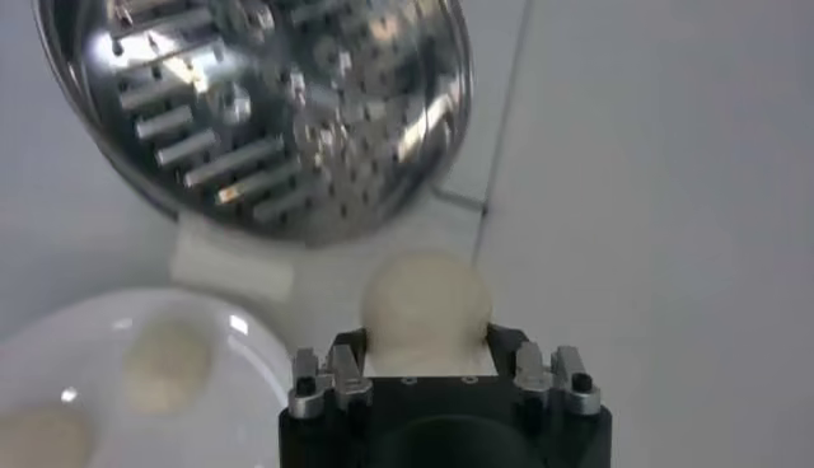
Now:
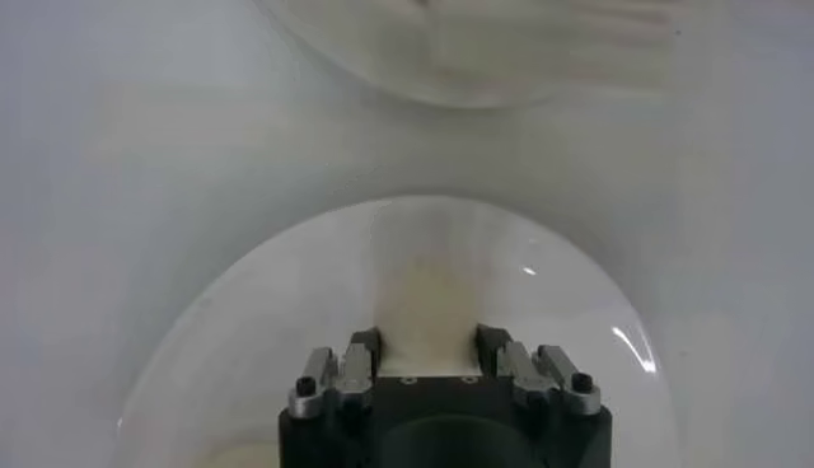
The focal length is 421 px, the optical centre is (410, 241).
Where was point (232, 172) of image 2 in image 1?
[81, 236]
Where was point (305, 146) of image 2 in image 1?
[131, 231]
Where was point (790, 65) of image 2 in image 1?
[437, 238]
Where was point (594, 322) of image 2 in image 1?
[280, 356]
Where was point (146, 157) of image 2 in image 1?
[27, 218]
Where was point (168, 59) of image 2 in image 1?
[58, 167]
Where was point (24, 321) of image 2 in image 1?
out of view
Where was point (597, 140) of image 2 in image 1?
[311, 258]
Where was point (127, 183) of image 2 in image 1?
[9, 231]
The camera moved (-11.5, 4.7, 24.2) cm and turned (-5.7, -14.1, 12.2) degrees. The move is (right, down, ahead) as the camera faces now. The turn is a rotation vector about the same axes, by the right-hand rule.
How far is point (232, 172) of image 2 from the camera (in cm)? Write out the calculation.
Same point in image 1: (81, 236)
Lens distortion: small
Corrected for the turn = (81, 236) rotated by (5.7, 14.1, -12.2) degrees = (224, 248)
Disparity in y = 248 - 172 = 76 px
Pixels from centre = 248 - 241 = 7 px
Depth = (focal length * move down - pixels from centre * move ahead) / disparity = (421 * 4.7 - 7 * 24.2) / 76 = (1978.7 - 169.4) / 76 = 1809.3 / 76 = 23.8 cm
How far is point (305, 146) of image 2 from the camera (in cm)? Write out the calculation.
Same point in image 1: (131, 231)
Lens distortion: small
Corrected for the turn = (131, 231) rotated by (5.7, 14.1, -12.2) degrees = (260, 235)
Disparity in y = 235 - 146 = 89 px
Pixels from centre = 235 - 241 = -6 px
Depth = (focal length * move down - pixels from centre * move ahead) / disparity = (421 * 4.7 - (-6) * 24.2) / 89 = (1978.7 - (-145.2)) / 89 = 2123.9 / 89 = 23.9 cm
